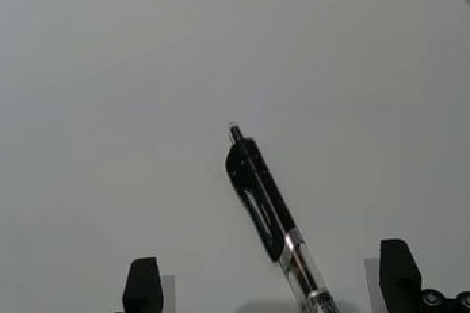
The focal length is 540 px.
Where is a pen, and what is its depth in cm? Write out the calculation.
Position in the image: (251, 178)
Opposite edges: (277, 262), (306, 248)
Size in the image = sqrt((306 - 277)**2 + (262 - 248)**2) = 32 px
Actual size ~ 1.3 cm
Distance = focal length * actual size / size in the image = 540 * 1.3 / 32 = 21.9 cm
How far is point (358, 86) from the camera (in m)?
0.24
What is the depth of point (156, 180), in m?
0.23
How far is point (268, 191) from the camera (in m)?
0.21
